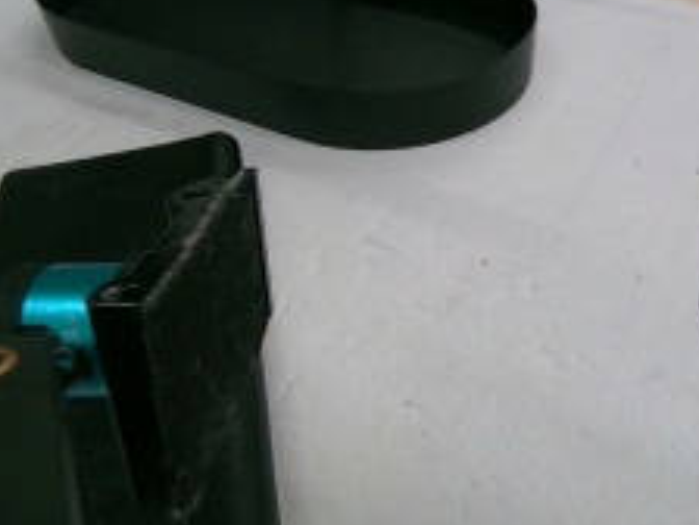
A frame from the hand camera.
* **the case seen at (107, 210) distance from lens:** 0.265 meters
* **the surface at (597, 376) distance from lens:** 0.206 meters
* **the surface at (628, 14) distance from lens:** 0.379 meters
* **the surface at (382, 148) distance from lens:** 0.303 meters
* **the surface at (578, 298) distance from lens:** 0.229 meters
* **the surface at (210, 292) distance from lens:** 0.091 meters
